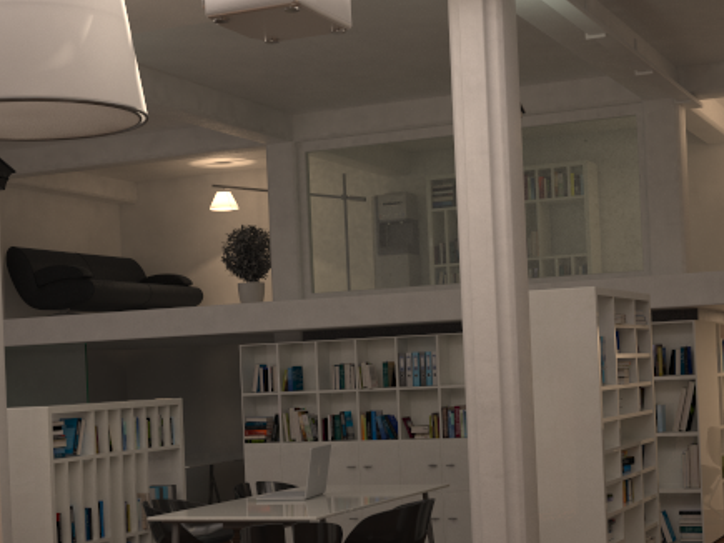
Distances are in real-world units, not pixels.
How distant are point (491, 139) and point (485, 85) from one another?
0.38 metres

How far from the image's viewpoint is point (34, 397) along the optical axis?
19.3 m

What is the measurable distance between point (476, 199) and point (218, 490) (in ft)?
44.1

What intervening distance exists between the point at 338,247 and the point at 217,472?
6.26 m

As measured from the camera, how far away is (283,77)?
638 inches

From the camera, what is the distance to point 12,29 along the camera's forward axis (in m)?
8.17

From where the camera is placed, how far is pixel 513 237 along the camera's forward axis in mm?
10708

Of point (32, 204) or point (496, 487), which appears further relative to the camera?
point (32, 204)

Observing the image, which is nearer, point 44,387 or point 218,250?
point 44,387

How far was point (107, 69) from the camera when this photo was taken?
840cm

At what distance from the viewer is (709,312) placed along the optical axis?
55.5ft

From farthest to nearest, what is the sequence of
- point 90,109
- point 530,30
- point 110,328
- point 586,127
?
point 110,328 > point 586,127 > point 530,30 > point 90,109

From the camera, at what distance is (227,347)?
23231 millimetres

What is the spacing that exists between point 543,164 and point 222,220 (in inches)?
292

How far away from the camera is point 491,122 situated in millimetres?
10758

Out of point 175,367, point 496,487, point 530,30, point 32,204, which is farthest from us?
point 175,367

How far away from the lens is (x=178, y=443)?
15.3m

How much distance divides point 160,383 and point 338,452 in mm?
6829

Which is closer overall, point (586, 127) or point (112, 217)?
point (586, 127)

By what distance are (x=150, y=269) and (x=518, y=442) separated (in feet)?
46.2

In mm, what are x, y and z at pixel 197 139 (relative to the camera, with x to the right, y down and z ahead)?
(-2115, -1688, 19059)

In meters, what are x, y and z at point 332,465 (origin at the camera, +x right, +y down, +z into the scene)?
(-0.36, 2.32, 17.58)

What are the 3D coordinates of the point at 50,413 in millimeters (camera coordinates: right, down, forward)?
(-2805, 1283, 13231)
